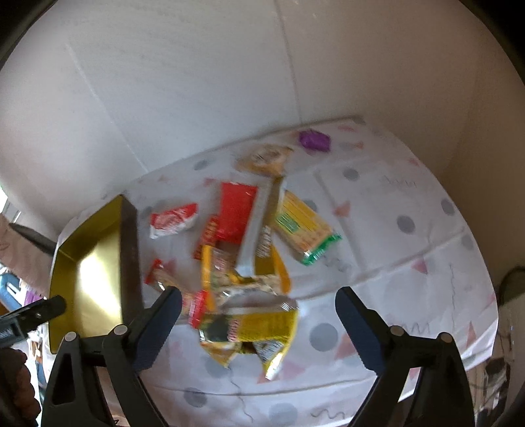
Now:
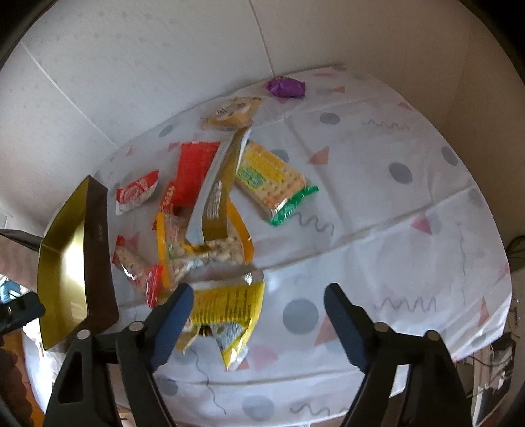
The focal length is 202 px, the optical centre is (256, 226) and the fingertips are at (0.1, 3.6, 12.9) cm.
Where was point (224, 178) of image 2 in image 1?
[268, 223]
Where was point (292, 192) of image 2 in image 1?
[322, 240]
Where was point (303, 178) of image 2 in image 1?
[330, 228]
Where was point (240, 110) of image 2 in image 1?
[275, 159]
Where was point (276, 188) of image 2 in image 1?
[309, 235]
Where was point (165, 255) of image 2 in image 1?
[209, 283]
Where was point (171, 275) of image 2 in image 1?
[214, 300]
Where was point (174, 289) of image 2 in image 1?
[216, 312]
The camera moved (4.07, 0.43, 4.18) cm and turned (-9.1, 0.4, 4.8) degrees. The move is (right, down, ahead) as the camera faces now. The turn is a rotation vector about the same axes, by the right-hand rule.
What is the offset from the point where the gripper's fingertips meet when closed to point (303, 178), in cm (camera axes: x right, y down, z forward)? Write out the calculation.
In image 1: (330, 228)
Lens distortion: too large to triangulate
Depth ≈ 18.7 cm
Right of the camera ≈ 4.5 cm
Down from the camera ≈ -4.7 cm
From the fingertips = (right, down, depth) - fingertips = (4.5, -4.7, 18.7) - (0.1, 3.6, 12.9) = (4.4, -8.3, 5.8) cm
Would closing now pinch that exact spot? no
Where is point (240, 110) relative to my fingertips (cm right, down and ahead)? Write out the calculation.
In image 1: (275, 159)
Lens distortion: too large to triangulate
Depth ≈ 24.6 cm
Right of the camera ≈ -2.3 cm
Down from the camera ≈ -16.1 cm
From the fingertips = (right, down, depth) - fingertips = (-2.3, -16.1, 24.6) - (0.1, 3.6, 12.9) = (-2.4, -19.7, 11.7) cm
Would closing now pinch that exact spot? no
